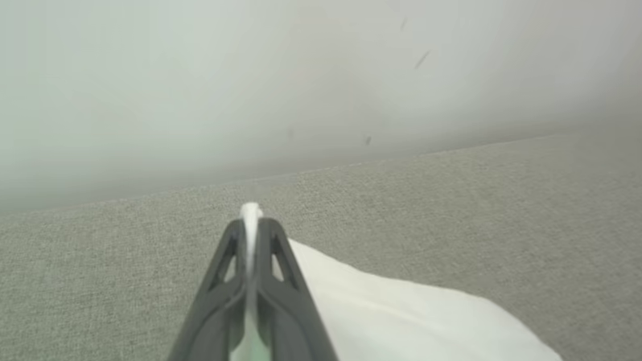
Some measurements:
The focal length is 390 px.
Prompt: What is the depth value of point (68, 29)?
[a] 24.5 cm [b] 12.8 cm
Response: [a] 24.5 cm

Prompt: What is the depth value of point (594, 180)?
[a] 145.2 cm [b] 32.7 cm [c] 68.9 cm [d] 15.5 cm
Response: [b] 32.7 cm

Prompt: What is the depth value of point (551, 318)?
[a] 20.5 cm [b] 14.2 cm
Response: [a] 20.5 cm

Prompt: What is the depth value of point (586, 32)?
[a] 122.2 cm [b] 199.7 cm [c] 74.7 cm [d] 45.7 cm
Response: [d] 45.7 cm

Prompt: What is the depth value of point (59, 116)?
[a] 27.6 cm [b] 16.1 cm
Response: [a] 27.6 cm

